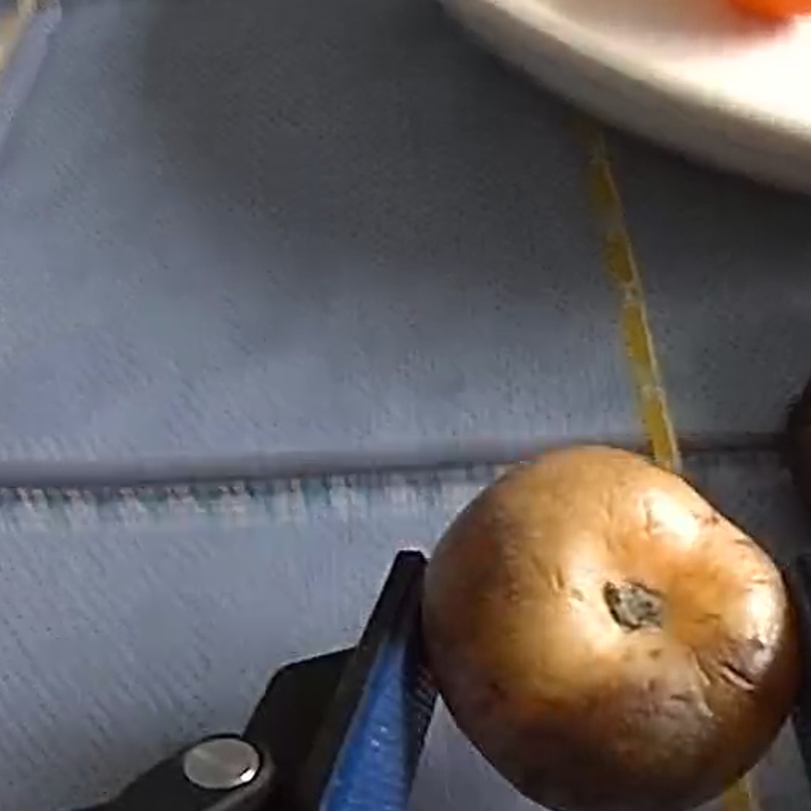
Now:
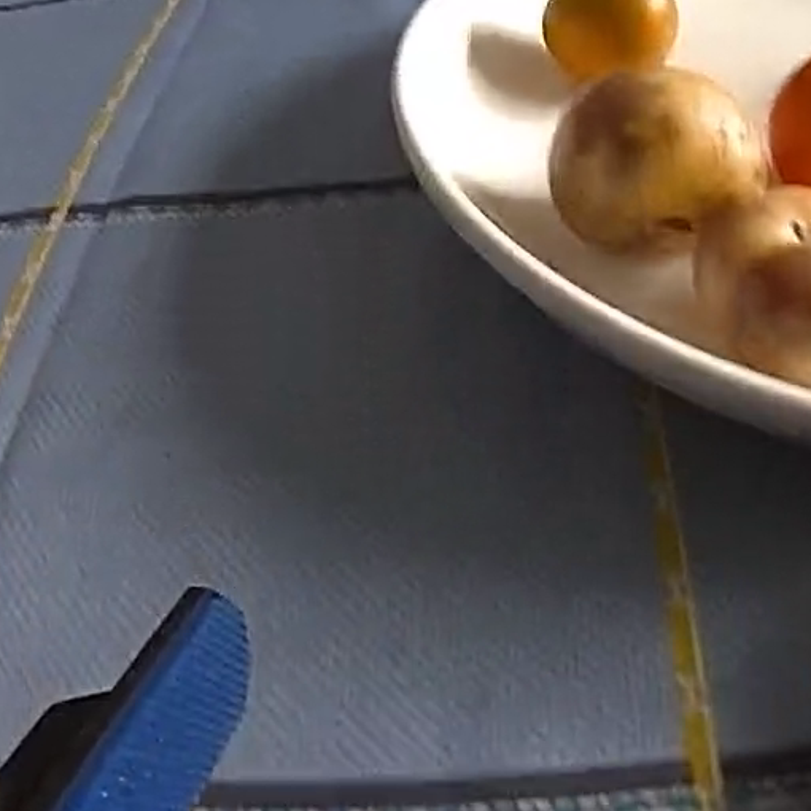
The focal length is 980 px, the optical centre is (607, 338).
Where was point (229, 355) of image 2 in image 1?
[200, 107]
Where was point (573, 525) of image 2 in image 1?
[532, 243]
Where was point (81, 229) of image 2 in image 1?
[49, 11]
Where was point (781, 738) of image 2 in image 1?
[733, 425]
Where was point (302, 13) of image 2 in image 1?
out of view
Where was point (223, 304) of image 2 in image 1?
[192, 67]
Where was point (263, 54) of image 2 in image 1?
out of view
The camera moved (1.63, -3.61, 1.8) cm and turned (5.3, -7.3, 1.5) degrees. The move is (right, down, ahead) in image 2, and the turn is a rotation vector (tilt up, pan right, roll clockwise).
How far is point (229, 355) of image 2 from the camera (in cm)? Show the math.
In image 1: (200, 107)
Lens distortion: too large to triangulate
Depth ≈ 21.2 cm
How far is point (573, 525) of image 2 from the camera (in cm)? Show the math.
In image 1: (532, 243)
Lens distortion: small
Without the rotation = (532, 243) rotated by (-5.3, 7.3, -1.5) degrees = (656, 334)
Parallax in y = 334 - 525 = -191 px
Pixels from centre = 334 - 338 = -4 px
Depth = (focal length * move down - pixels from centre * move ahead) / parallax = (980 * (-3.61) - (-4) * 1.8) / (-191) = (-3537.8 - (-7.2)) / (-191) = -3530.6 / (-191) = 18.5 cm
